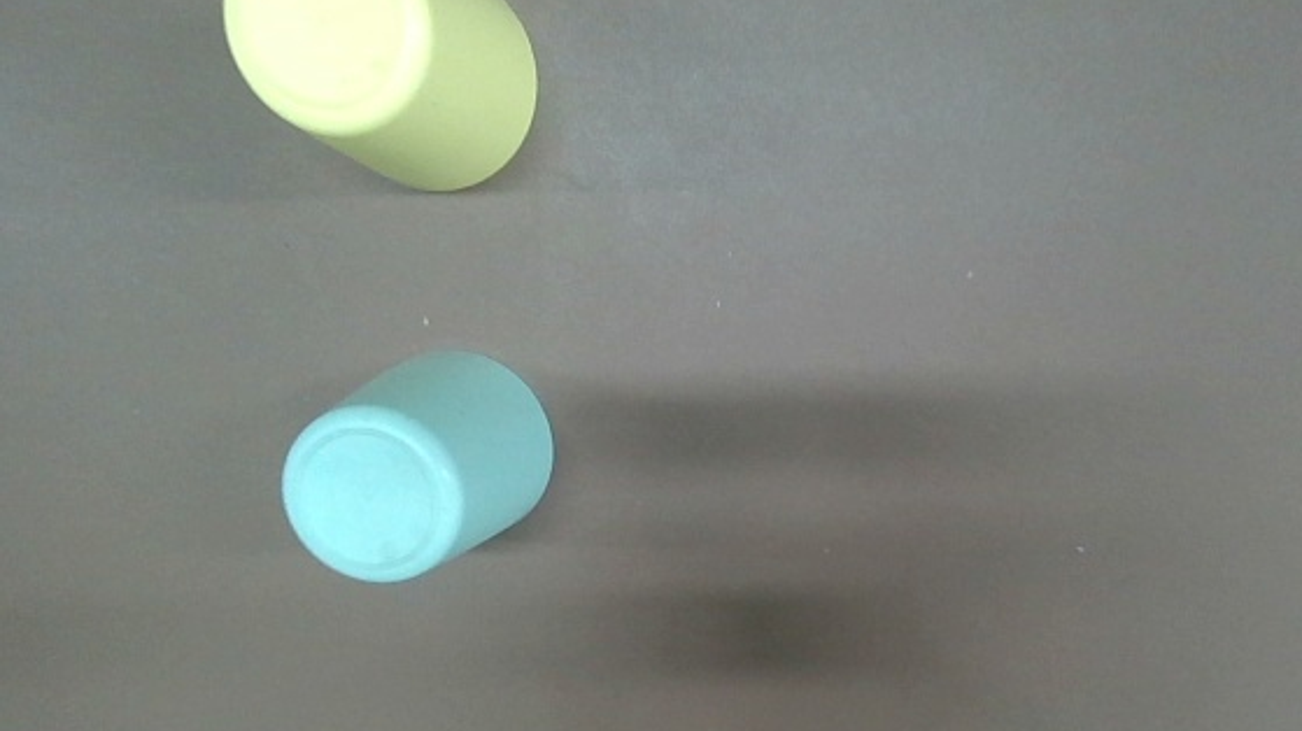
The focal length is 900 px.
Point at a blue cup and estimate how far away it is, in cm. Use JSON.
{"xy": [432, 459], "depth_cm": 27.0}
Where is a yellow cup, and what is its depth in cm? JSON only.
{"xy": [369, 40], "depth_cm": 24.1}
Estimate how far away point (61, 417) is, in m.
0.35
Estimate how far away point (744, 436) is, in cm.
35.0
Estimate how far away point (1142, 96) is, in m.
0.32
